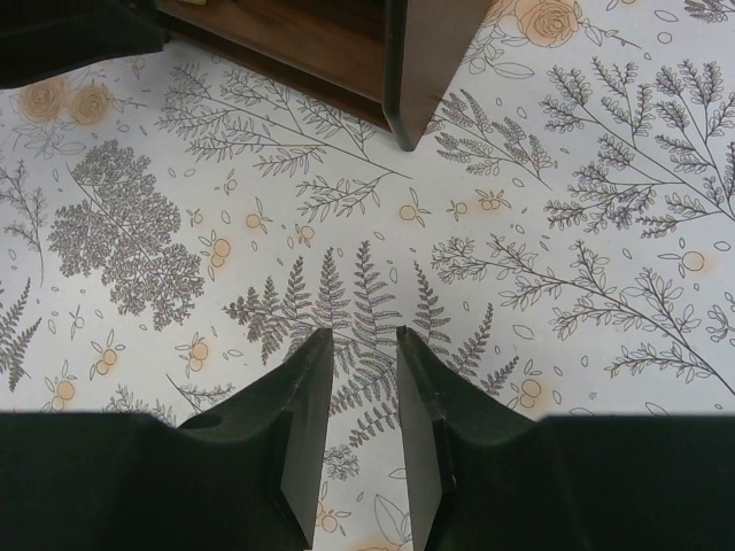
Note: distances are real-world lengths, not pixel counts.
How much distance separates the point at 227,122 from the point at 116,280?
0.385 feet

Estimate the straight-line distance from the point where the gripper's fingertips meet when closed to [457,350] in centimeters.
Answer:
8.8

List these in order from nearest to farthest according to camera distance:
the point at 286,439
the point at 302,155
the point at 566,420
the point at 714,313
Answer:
the point at 566,420 < the point at 286,439 < the point at 714,313 < the point at 302,155

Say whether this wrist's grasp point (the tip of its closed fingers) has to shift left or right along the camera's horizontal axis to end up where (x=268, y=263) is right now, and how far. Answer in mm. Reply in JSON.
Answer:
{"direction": "left", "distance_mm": 54}

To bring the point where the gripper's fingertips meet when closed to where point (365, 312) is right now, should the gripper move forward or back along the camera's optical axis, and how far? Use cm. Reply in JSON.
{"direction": "forward", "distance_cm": 8.6}

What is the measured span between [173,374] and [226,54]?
19.0cm

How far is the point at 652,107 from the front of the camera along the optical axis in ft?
0.707

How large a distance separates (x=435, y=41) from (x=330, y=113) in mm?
78

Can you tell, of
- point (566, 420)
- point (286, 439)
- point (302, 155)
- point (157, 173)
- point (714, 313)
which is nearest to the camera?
point (566, 420)

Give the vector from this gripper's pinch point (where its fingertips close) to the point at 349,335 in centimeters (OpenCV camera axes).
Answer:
(-0.8, 1.0, 8.7)

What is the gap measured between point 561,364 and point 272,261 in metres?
0.157

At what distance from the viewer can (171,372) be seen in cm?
25.7

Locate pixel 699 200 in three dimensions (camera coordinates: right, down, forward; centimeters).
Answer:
(15.4, -3.7, 20.6)

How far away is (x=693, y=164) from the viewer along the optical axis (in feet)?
0.684

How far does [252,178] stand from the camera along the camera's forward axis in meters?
0.260

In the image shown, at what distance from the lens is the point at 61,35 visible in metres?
0.189

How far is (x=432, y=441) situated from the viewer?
0.216ft

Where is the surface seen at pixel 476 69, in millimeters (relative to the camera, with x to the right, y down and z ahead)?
(57, -112, 237)

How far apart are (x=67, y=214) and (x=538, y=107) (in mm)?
289

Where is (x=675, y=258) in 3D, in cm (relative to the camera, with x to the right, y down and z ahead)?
(14.2, -1.0, 20.6)

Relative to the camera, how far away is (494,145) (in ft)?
0.756

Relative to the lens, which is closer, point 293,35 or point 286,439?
point 286,439

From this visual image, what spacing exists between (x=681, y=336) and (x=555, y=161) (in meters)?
0.100

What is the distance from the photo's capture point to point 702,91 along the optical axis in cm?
21.1

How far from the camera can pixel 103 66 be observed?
29.4cm

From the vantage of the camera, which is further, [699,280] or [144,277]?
[144,277]

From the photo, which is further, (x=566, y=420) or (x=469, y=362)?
(x=469, y=362)
